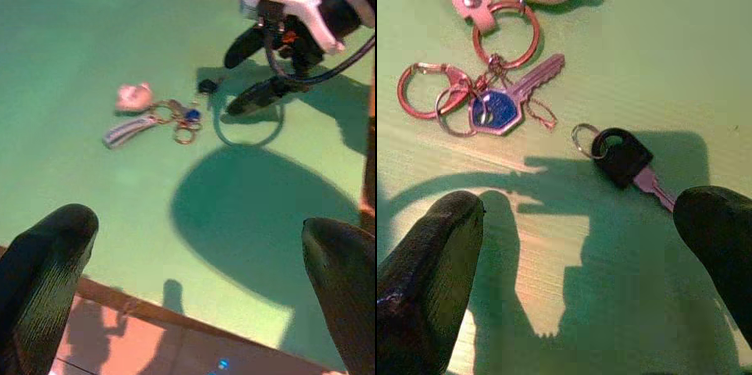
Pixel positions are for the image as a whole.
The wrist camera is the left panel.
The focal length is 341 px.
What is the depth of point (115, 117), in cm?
38.6
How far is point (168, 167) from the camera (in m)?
0.35
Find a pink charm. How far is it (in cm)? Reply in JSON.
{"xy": [132, 94], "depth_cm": 37.9}
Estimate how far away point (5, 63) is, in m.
0.45
